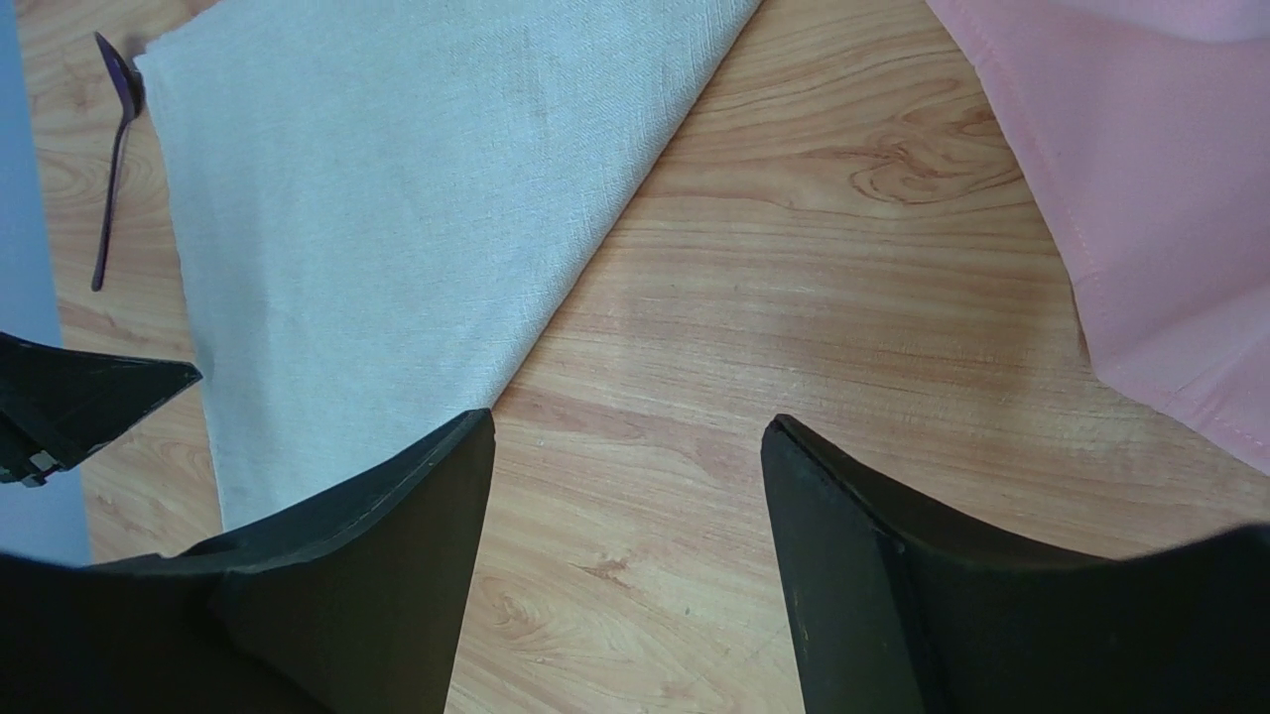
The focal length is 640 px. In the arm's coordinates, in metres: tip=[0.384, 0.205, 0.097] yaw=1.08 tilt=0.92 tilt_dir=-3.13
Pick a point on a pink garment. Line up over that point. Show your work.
Pink garment: pixel (1131, 105)
Going straight down, the gripper lands at: (755, 381)
Error right in the picture ≈ 0.096 m
Error up in the picture ≈ 0.073 m
Picture right, in the arm's axes = (cos(yaw), sin(yaw)) = (cos(1.08), sin(1.08)) = (0.471, 0.882)
Picture up, in the arm's axes = (-sin(yaw), cos(yaw)) = (-0.882, 0.471)
Move = error right × picture right + error up × picture up = 0.096 × (0.471, 0.882) + 0.073 × (-0.882, 0.471) = (-0.019, 0.119) m
New position = tip + move = (0.384, 0.205) + (-0.019, 0.119) = (0.365, 0.324) m
Distance to move = √((-0.019)² + 0.119²) = 0.121 m
Lined up to begin with (within 0.02 m)? 0.121 ≥ 0.02, so no
